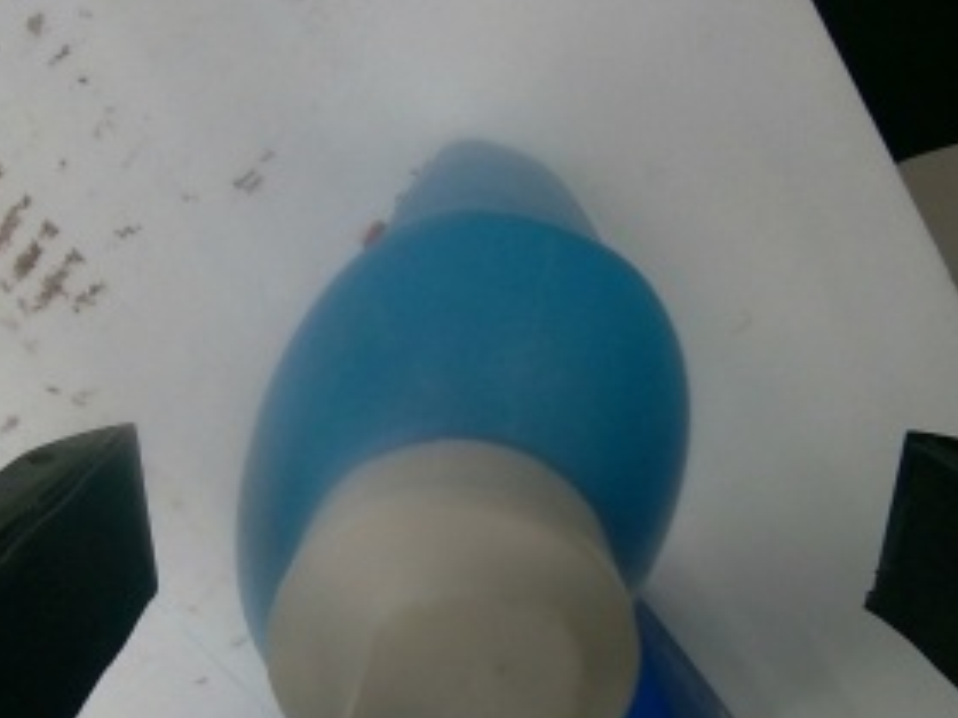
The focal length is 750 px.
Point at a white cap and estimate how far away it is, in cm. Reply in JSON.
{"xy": [454, 651], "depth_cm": 5.5}
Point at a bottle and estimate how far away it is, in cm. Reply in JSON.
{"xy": [465, 472], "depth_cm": 6.5}
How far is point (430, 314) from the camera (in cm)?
8.0
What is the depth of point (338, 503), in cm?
6.9
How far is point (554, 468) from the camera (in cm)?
7.4
